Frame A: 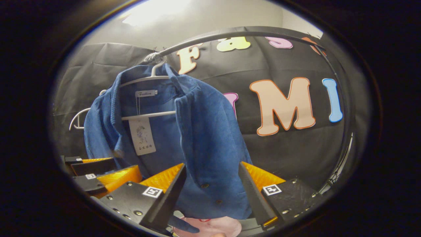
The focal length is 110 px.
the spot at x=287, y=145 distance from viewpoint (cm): 38.7
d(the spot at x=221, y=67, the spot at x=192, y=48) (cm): 32.9
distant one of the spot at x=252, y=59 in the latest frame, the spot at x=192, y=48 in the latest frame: spot at x=192, y=48 in the latest frame
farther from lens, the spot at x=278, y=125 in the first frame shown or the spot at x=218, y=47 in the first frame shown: spot at x=218, y=47 in the first frame shown
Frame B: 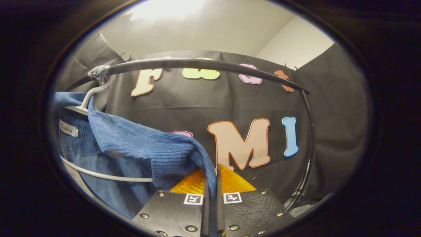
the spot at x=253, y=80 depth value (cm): 62.9
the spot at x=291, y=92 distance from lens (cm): 66.0
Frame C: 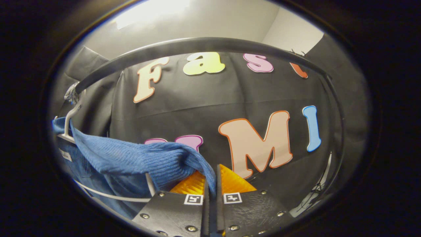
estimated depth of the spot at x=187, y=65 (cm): 51.6
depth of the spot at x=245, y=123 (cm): 38.4
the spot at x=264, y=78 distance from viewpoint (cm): 46.7
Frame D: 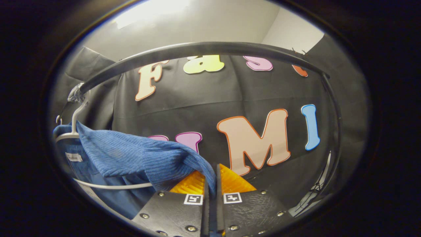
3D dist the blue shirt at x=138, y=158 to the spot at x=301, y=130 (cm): 61.4
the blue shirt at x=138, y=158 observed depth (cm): 10.3
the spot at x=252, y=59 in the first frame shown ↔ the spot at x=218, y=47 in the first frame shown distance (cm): 24.8
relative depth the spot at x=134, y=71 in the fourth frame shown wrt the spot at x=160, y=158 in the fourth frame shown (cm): 45.7
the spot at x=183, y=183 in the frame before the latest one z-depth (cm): 9.6
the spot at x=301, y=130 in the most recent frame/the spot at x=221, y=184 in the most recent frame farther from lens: spot at x=301, y=130 in the most recent frame
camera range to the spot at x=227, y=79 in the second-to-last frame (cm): 47.1
